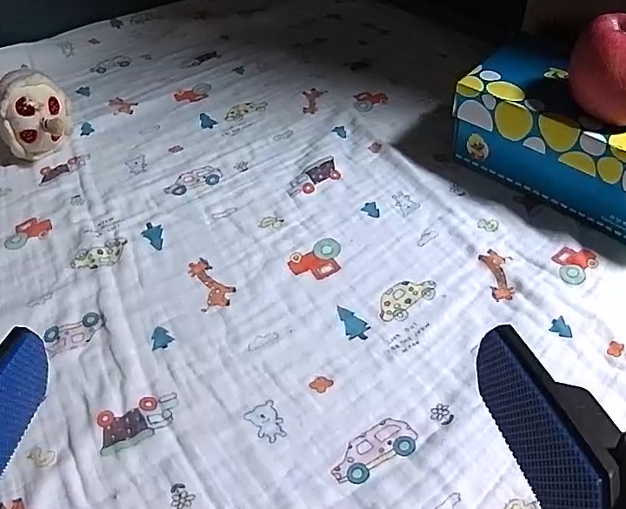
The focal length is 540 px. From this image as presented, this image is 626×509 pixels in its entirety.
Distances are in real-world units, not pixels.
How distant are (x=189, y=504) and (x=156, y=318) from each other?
14.0cm

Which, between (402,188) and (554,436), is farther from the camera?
(402,188)

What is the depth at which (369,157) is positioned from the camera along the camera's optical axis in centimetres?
49.4

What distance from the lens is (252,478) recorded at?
0.938 ft

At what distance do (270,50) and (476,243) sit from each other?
39.7 cm

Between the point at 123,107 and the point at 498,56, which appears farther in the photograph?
the point at 123,107

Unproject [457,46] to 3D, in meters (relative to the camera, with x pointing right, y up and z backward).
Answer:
(0.203, 0.276, -0.673)

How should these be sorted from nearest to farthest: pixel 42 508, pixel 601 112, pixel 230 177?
1. pixel 42 508
2. pixel 601 112
3. pixel 230 177

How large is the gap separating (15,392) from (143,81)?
575mm

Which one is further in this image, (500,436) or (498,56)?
(498,56)

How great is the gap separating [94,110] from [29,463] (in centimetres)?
40.8

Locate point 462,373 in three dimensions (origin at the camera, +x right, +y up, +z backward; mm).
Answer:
(97, -79, -334)

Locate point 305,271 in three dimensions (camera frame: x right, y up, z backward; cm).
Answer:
(-0.5, -1.3, -39.7)

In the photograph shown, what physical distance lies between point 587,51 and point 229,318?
33.4cm

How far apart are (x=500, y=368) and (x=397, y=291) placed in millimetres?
279

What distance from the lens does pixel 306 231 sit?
1.405ft

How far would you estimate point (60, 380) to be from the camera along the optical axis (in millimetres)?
323

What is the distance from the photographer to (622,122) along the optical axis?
0.36 metres

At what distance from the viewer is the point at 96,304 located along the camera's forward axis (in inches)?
14.52

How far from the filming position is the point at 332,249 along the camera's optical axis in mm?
413

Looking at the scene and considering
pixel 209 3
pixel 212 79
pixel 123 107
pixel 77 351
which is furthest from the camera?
pixel 209 3

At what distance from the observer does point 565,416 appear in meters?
0.08

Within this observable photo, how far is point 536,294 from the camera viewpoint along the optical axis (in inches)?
14.68
